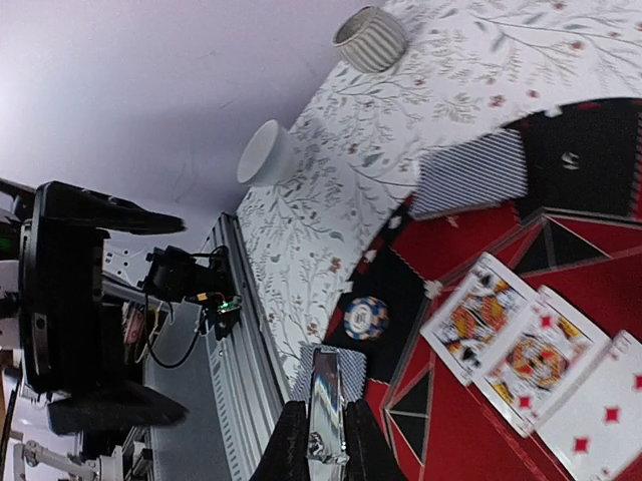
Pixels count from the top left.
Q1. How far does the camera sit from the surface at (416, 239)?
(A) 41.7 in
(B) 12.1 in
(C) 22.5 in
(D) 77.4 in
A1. (B) 12.1 in

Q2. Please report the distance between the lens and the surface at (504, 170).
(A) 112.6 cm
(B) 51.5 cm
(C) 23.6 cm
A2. (C) 23.6 cm

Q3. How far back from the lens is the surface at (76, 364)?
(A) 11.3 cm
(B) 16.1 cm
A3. (B) 16.1 cm

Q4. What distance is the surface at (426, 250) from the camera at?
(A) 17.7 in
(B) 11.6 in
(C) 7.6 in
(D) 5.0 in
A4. (B) 11.6 in

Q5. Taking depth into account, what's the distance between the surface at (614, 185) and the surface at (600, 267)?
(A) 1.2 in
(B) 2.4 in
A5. (B) 2.4 in

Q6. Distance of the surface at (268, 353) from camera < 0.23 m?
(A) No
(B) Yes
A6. (A) No

